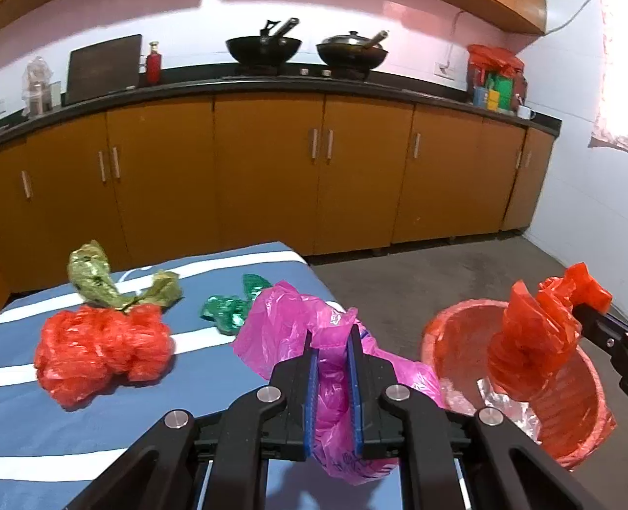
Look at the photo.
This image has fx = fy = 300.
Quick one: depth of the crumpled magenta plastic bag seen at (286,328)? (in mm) Approx. 125 millimetres
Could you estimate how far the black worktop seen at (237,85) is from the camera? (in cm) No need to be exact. Approx. 83 centimetres
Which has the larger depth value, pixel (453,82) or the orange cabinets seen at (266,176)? Pixel (453,82)
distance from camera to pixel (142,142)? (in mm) Approx. 826 millimetres
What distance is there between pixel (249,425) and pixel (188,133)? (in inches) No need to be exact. Approx. 39 inches
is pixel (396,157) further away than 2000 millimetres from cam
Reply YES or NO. NO
